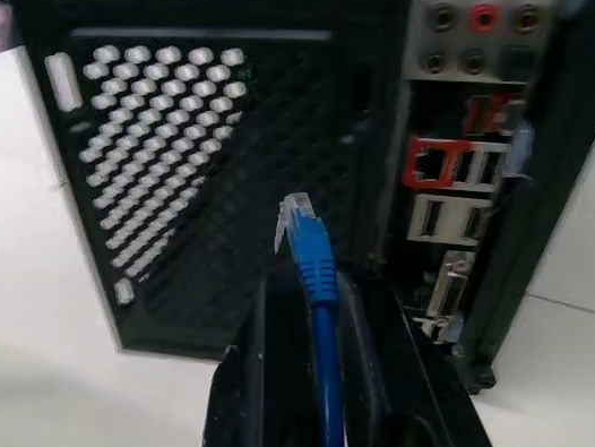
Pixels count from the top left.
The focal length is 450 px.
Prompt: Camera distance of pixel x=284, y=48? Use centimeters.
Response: Approx. 14.3 centimeters

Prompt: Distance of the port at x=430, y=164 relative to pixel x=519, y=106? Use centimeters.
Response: Approx. 3.2 centimeters

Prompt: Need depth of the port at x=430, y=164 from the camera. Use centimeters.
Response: Approx. 16.1 centimeters

